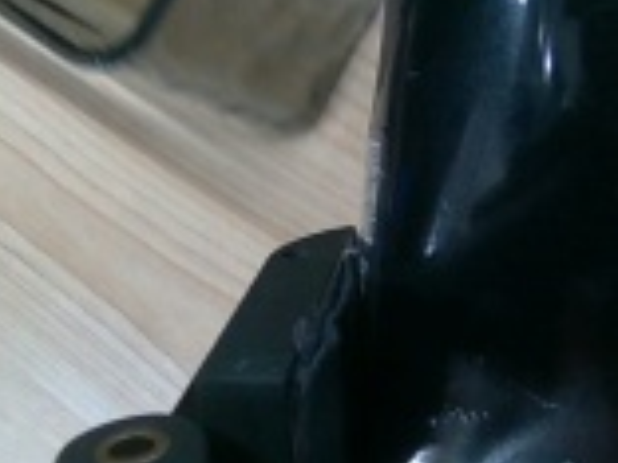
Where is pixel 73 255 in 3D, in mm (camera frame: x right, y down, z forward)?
(-60, 6, 241)

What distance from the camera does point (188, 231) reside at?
0.229 m

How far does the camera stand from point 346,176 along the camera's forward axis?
0.213m

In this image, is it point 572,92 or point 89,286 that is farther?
point 89,286

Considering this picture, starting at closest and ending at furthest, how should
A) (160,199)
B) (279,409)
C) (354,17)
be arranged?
(279,409), (354,17), (160,199)

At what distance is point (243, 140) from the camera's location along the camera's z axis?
22.4cm

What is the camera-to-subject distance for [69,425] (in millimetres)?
239

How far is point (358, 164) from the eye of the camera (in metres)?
0.212

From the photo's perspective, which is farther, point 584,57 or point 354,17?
point 354,17

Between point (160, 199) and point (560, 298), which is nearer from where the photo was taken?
point (560, 298)

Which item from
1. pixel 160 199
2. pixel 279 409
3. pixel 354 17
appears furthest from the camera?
pixel 160 199

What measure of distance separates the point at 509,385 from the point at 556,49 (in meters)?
0.031

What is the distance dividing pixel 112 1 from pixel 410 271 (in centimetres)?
18.2

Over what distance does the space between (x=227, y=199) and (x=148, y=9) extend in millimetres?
55

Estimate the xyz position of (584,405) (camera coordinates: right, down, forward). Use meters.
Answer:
(0.025, 0.016, 0.075)

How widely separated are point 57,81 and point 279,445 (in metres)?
0.194

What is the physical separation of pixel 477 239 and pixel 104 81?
18.1 centimetres

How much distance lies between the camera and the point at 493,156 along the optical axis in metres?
0.077

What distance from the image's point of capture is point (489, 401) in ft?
0.256

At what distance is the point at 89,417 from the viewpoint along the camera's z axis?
0.776ft

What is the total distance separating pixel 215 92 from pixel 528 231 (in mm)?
161

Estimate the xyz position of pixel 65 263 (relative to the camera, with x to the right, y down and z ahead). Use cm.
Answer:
(-6.2, 0.8, 24.2)

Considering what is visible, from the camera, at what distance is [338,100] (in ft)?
0.704
